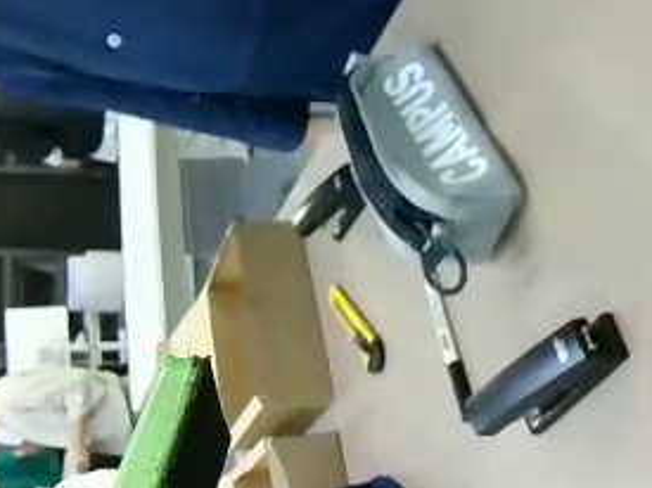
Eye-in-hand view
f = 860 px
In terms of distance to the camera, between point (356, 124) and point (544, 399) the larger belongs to point (356, 124).
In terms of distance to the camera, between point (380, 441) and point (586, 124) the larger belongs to point (380, 441).
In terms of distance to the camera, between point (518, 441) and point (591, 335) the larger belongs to point (518, 441).
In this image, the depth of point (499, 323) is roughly 64.8 cm.
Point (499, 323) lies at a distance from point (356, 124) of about 18.8 cm.
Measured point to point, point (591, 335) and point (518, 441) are 14.4 cm apart.
